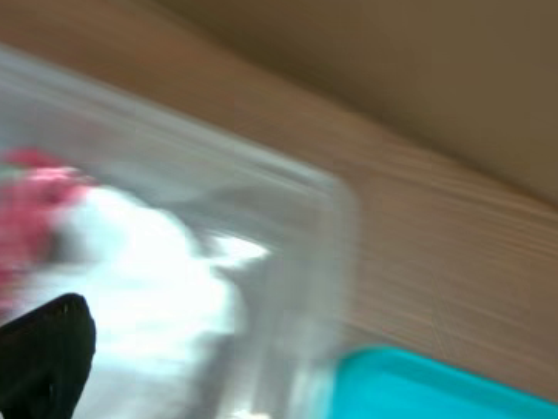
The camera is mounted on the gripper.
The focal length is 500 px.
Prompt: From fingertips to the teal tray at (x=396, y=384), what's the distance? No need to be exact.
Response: 11 inches

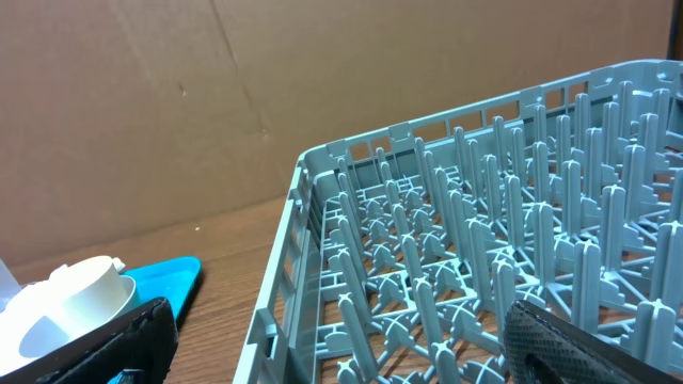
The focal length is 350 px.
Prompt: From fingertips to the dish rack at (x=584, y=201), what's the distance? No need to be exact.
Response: 14 inches

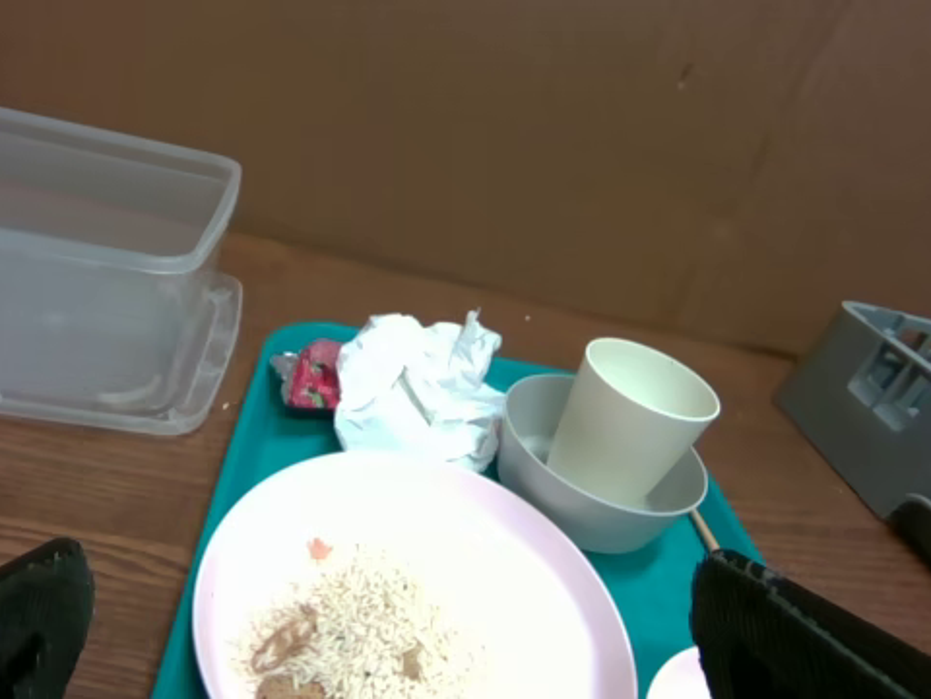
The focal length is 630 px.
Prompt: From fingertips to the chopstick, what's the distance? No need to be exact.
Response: 14 inches

